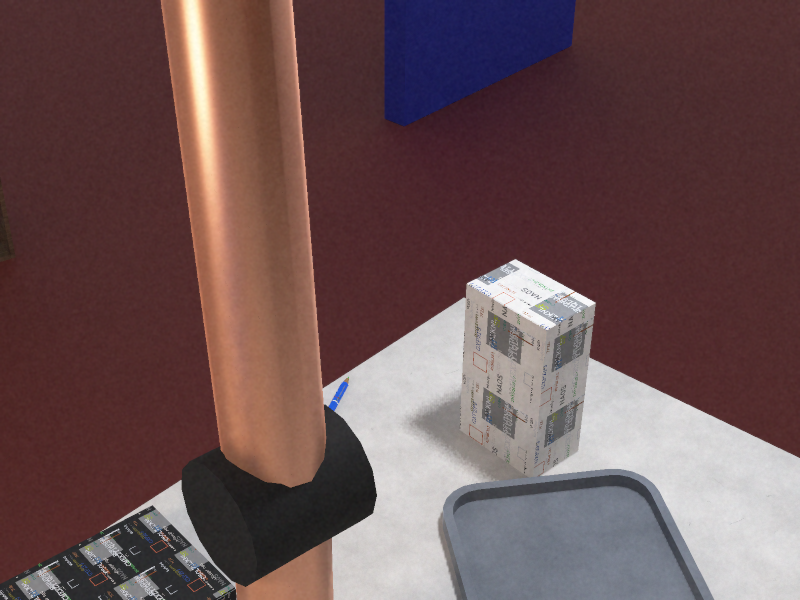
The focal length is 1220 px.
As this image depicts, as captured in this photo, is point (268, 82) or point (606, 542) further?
point (606, 542)

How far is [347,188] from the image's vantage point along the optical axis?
10.035 feet

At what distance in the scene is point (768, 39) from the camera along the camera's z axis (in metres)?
3.927

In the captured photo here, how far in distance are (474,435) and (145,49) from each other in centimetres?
298.1

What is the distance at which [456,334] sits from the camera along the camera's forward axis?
123.8 centimetres

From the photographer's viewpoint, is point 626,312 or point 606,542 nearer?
point 606,542

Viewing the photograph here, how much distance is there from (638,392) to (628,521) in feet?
0.597

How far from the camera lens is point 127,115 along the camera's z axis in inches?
133.92

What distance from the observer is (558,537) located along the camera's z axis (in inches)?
39.15

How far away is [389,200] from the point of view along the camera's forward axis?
3.009 meters

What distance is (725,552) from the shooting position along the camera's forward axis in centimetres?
98.6

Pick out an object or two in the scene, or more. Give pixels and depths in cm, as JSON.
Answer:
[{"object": "box", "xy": [525, 366], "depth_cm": 100.5}]

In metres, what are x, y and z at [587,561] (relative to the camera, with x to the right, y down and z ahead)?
(0.149, 0.208, 0.972)

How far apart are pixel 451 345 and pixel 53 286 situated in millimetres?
1661

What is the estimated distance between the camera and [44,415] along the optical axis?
2298 mm

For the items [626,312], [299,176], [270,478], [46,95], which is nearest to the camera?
[299,176]

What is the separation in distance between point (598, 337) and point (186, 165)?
1.980 meters

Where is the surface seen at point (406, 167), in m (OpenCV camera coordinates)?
(0.017, -0.343, 3.157)
